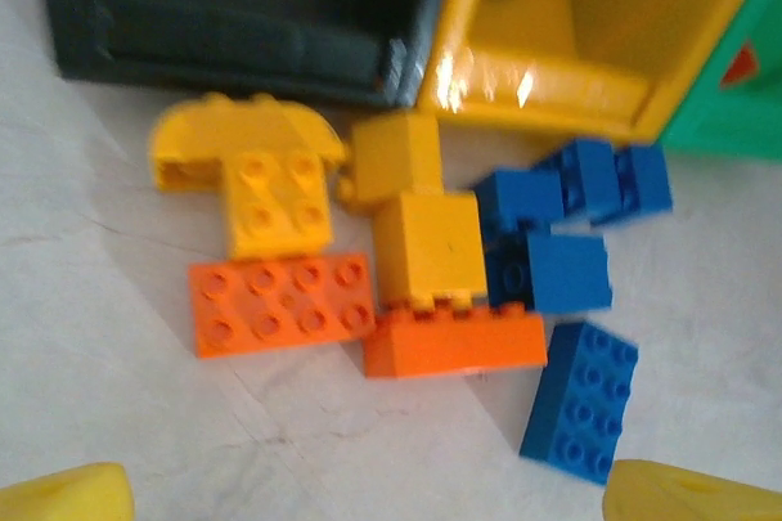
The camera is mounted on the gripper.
<question>For a viewer looking at a mirror reflection of this photo, which item sits on the right-hand side, the blue brick at column 574, row 423 or the orange brick at column 300, row 301?</question>
<answer>the orange brick</answer>
<question>Sweeping your eyes across the image from left to right, which do you reach first, the orange brick at column 300, row 301 or the yellow brick at column 426, row 234?</question>
<answer>the orange brick</answer>
<question>A point one quarter of the way from the blue brick at column 574, row 423 toward the yellow brick at column 426, row 234 lies on which side of the blue brick at column 574, row 423, right or left?</question>
<answer>left</answer>
